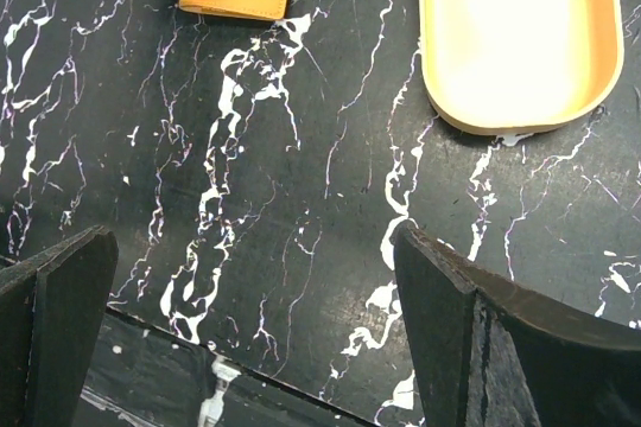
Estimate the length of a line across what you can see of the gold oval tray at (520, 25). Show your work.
True size ≈ 10.9 cm
Opposite edges: (421, 13), (619, 3)
Apparent size = √((619 - 421)² + (13 - 3)²) = 198 px
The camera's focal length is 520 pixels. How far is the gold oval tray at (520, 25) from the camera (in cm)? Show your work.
Distance = focal length · true size / apparent size = 520 · 10.9 / 198 = 28.6 cm
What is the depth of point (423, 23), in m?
0.300
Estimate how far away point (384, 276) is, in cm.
33.6
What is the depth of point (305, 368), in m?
0.348
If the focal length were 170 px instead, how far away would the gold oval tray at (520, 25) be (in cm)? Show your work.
Distance = focal length · true size / apparent size = 170 · 10.9 / 198 = 9.4 cm
